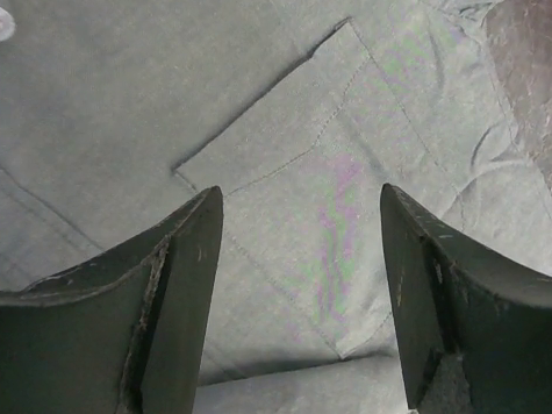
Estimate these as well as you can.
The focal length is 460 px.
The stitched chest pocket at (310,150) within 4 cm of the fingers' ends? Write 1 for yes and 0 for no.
0
